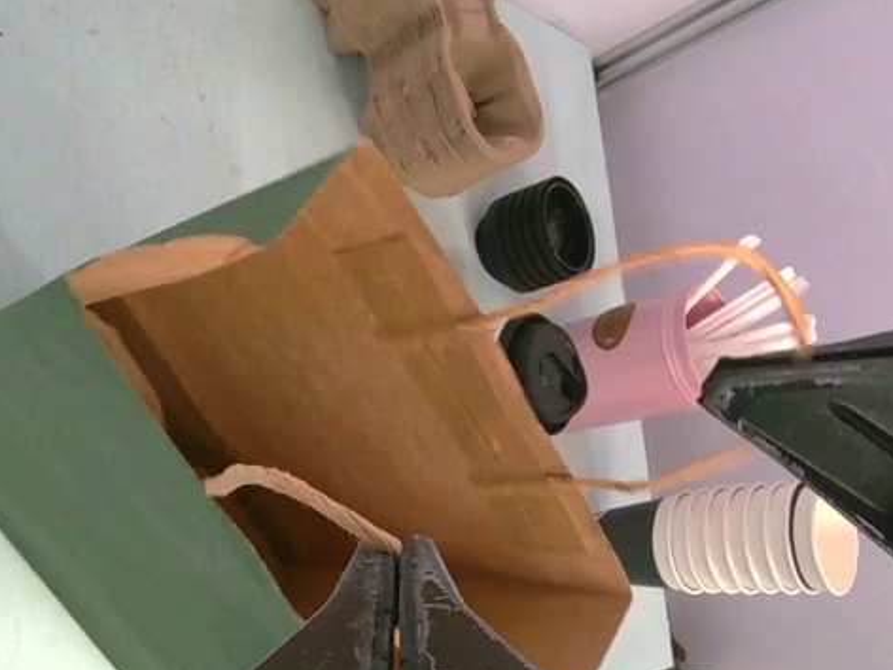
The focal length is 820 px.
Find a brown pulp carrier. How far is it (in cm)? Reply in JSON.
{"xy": [434, 72], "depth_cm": 56.0}
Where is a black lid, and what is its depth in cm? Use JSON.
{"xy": [547, 371], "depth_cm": 57.5}
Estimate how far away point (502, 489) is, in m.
0.343
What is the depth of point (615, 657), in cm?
79.9
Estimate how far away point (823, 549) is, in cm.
60.6
